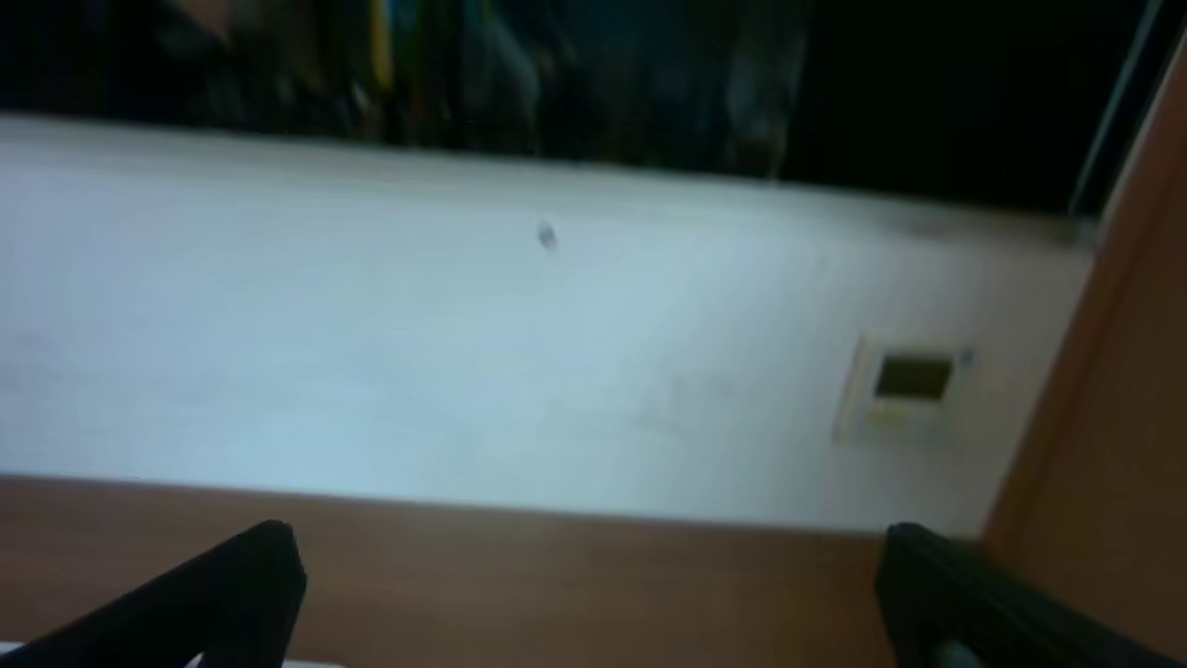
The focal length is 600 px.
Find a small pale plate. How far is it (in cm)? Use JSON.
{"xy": [911, 381], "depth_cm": 65.1}
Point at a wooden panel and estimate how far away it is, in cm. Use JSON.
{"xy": [1135, 427], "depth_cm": 56.0}
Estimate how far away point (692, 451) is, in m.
0.69
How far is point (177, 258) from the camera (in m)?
0.60
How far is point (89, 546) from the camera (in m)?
0.60
